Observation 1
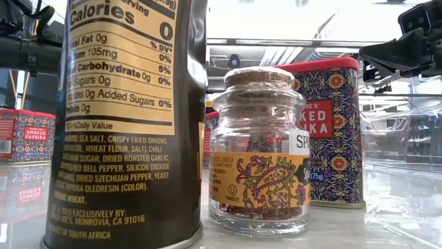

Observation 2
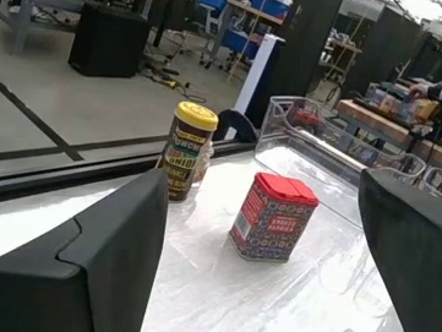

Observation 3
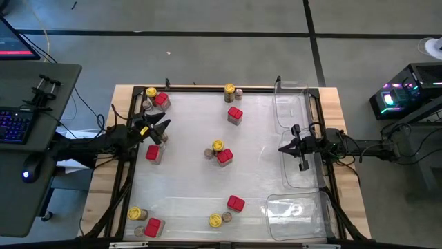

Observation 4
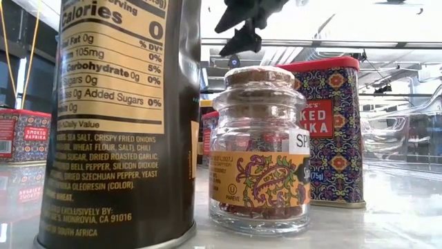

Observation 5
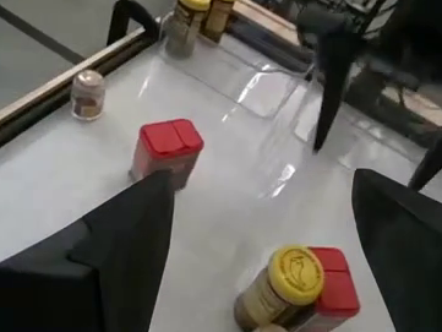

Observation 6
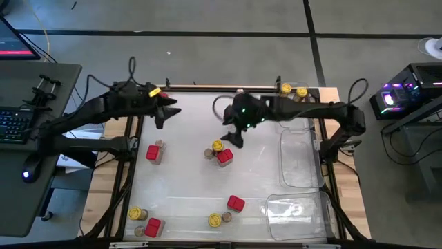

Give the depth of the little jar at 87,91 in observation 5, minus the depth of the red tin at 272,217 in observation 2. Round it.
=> 4 inches
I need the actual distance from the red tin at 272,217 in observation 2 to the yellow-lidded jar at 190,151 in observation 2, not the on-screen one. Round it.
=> approximately 4 inches
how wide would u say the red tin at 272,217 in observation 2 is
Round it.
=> approximately 3 inches
